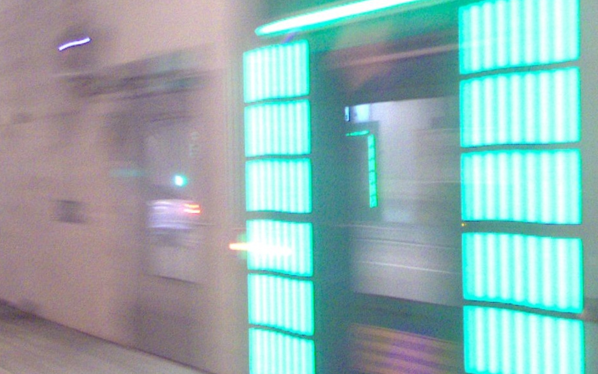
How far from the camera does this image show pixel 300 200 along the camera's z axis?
3986 millimetres

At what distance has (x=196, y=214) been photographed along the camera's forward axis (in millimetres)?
4619

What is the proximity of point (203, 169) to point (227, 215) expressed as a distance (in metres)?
0.39

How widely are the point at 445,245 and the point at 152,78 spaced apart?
2598 millimetres

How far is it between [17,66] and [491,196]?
5488 millimetres

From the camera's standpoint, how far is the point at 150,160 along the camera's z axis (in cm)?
508

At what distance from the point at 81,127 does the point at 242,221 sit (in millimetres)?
2341

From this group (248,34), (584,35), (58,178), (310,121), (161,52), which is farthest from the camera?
(58,178)

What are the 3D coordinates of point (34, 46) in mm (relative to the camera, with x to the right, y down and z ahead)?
(-2716, -1404, 6657)

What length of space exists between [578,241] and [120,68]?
3.59 m

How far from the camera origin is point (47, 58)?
640cm

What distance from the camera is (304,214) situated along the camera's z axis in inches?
155

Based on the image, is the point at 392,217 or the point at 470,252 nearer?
the point at 470,252

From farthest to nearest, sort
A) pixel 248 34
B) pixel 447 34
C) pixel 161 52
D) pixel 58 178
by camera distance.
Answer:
pixel 58 178
pixel 161 52
pixel 248 34
pixel 447 34

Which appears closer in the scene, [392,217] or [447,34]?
[447,34]

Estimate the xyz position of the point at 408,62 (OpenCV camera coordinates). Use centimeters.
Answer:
(66, -73, 383)

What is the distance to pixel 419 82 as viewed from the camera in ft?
12.4

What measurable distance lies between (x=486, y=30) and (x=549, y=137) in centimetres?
78

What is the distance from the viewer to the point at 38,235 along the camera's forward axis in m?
6.68

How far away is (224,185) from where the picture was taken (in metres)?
4.51

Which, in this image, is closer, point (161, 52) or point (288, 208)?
point (288, 208)

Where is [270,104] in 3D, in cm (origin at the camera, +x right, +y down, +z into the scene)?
(-18, -52, 415)

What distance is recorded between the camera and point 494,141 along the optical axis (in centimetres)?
312
